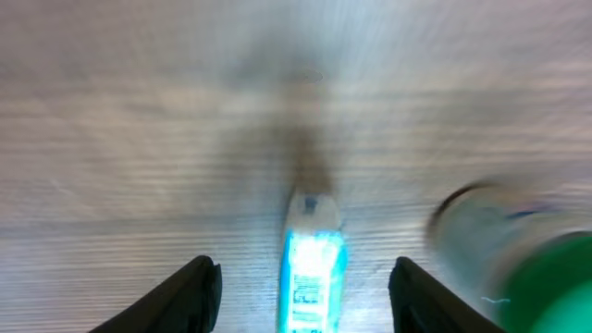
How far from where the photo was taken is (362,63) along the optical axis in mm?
155

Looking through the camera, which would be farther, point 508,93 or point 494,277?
point 508,93

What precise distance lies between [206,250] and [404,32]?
6.49 inches

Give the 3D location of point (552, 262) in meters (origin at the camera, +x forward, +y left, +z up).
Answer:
(0.106, -0.091, -0.034)

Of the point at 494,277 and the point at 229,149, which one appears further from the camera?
the point at 229,149

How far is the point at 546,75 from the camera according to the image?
156mm

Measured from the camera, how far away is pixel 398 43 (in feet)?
0.502

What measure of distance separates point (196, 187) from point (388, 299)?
5.46 inches

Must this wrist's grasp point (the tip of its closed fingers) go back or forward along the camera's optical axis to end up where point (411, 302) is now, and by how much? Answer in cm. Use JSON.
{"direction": "back", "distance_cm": 1.7}

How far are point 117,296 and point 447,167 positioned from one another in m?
0.219

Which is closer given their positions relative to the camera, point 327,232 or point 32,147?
point 327,232

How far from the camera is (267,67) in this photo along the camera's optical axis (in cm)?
15.6

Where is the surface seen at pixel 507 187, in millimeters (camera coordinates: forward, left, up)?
(172, -121, -12)

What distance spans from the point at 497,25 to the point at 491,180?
8.3cm

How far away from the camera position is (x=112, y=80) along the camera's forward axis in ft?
0.519

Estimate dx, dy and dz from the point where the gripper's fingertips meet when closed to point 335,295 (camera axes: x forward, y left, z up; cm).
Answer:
(3.5, -1.8, -2.2)

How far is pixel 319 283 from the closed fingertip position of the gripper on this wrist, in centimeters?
3.9

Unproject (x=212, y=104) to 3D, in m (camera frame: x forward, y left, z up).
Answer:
(0.161, 0.046, 0.034)

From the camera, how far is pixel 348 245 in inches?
7.16

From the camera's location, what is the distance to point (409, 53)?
154 mm

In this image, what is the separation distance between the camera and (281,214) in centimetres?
17.7

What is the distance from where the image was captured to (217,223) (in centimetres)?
17.9

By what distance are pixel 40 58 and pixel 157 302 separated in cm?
16.3

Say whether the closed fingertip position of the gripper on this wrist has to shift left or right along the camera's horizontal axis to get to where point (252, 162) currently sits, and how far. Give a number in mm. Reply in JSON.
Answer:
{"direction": "left", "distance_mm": 24}

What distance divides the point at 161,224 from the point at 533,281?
181mm
